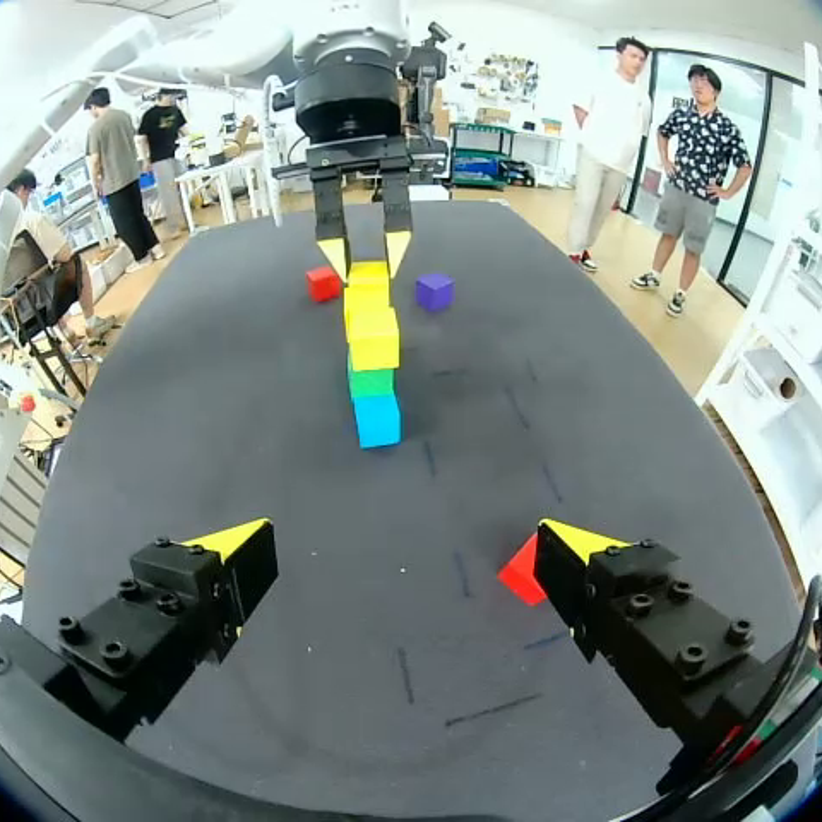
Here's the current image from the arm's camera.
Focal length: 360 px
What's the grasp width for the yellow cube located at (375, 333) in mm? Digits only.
29
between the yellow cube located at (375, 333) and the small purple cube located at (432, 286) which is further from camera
small purple cube
